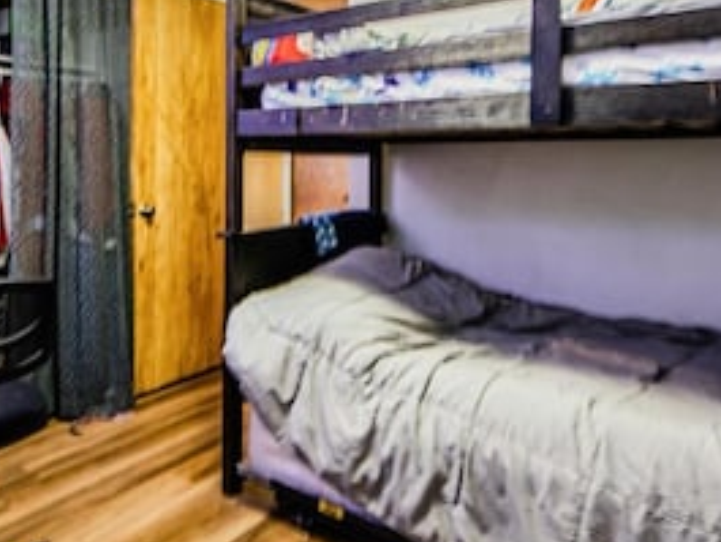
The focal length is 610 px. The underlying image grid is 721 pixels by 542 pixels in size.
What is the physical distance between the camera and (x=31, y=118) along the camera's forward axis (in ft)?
7.80

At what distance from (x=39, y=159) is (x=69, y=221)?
31 cm

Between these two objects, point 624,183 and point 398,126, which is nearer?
point 398,126

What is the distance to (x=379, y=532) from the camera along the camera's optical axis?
1.97m

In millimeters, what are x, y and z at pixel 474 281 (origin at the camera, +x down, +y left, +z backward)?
(17, -465, -2986)

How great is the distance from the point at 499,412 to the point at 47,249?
193 cm

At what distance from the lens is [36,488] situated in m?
2.11

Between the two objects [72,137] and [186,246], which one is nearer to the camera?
[72,137]

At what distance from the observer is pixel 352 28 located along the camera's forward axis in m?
1.98

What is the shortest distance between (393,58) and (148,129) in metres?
1.52

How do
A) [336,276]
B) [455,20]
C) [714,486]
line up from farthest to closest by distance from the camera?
[455,20], [336,276], [714,486]

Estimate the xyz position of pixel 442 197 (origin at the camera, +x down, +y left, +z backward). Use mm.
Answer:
(-372, -342, -3018)

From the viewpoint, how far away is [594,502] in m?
1.59

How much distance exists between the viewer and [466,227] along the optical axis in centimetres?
298

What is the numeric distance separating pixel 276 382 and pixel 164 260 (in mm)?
1317

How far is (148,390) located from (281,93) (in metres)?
1.73

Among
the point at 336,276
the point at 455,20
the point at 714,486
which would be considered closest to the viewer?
the point at 714,486

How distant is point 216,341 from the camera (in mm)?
3466

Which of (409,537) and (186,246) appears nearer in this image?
(409,537)

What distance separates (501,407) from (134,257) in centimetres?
189

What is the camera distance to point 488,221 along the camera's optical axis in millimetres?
2932

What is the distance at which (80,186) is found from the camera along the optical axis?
2592 mm

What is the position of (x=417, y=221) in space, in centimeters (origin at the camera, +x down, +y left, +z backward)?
(-26, -23, -310)
